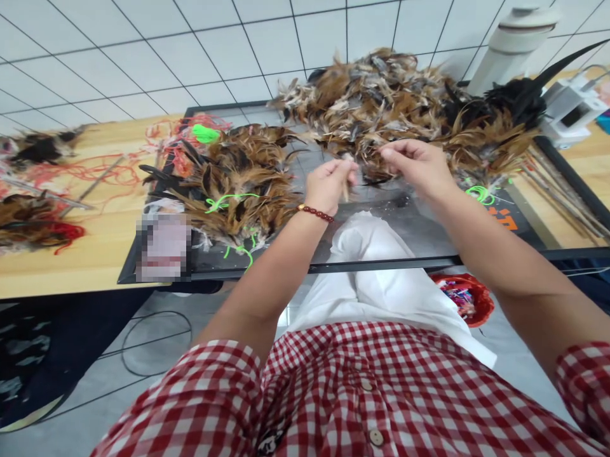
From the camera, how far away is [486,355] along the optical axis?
0.311 meters

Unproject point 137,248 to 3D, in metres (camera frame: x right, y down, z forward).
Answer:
(-0.275, 0.045, 0.374)

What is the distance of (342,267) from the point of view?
30.4 cm

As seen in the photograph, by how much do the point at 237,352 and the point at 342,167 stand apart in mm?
315

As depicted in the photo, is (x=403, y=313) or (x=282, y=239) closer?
(x=282, y=239)

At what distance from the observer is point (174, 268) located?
347mm

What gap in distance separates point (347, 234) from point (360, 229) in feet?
0.146

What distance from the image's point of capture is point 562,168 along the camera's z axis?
0.307 meters

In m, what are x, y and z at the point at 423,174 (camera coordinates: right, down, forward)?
(0.156, -0.094, 0.246)

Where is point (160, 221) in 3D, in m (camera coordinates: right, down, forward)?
(-0.260, -0.017, 0.406)

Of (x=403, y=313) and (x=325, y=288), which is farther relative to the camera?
(x=325, y=288)

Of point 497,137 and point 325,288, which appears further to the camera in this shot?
point 325,288

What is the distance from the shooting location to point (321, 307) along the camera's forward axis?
437 mm

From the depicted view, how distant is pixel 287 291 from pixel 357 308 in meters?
0.212

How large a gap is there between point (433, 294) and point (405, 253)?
0.119 metres

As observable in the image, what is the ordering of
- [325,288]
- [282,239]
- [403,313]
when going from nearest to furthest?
[282,239], [403,313], [325,288]

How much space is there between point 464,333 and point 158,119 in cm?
96.1

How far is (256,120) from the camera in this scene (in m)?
0.608

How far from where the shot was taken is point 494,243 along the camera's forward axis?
0.223 m

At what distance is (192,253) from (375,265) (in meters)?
0.322

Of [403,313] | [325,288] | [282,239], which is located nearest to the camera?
[282,239]

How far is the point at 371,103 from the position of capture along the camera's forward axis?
385mm

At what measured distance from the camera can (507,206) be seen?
30.2cm
